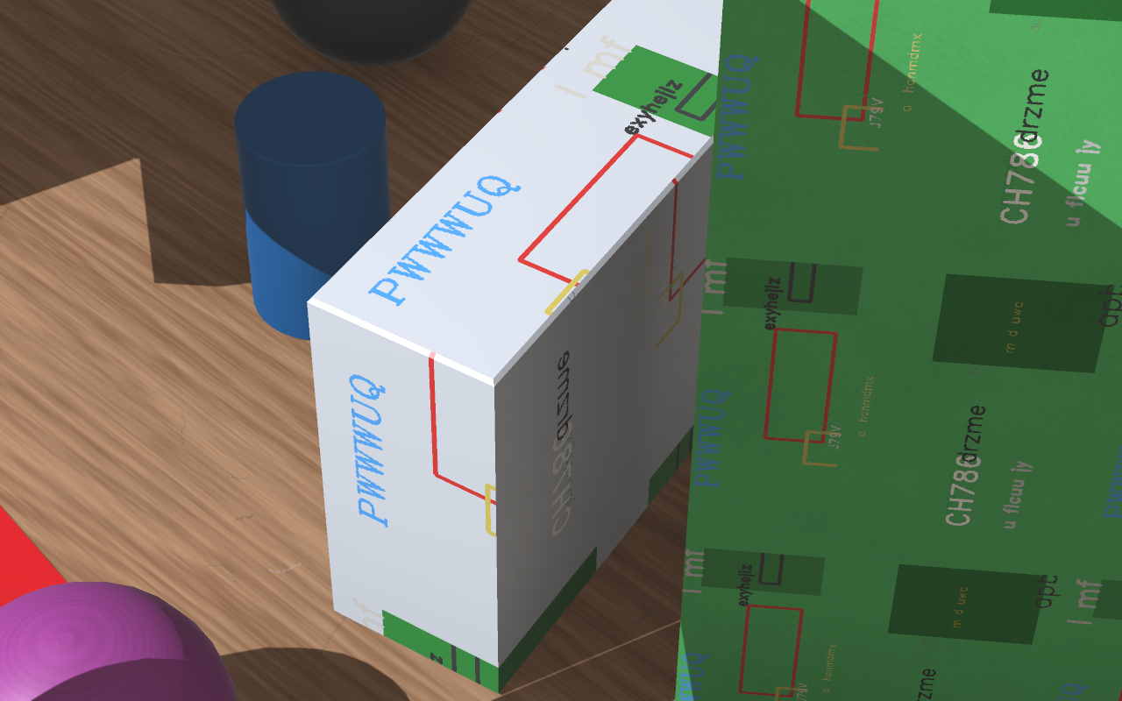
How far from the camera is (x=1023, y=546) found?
1.452 feet

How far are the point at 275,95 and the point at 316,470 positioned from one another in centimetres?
8.4

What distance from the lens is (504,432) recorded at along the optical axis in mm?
444

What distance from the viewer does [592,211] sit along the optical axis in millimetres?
464

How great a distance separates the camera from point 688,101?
1.600 ft

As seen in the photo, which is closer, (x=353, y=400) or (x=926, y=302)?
(x=926, y=302)

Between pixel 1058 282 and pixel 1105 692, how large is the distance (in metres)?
0.11

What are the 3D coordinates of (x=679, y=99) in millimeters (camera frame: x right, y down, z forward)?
(24, -50, 488)

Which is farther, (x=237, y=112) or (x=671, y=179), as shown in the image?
(x=237, y=112)

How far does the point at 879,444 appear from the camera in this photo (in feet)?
1.40

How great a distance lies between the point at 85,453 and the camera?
541 mm

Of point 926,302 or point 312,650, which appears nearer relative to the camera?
point 926,302

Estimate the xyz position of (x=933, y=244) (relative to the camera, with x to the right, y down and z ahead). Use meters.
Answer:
(0.060, -0.017, 0.394)

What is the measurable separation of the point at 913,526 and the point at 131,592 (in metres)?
0.14

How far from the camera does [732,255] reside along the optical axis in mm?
400

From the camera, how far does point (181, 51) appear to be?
0.64 metres

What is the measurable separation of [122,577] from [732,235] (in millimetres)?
181
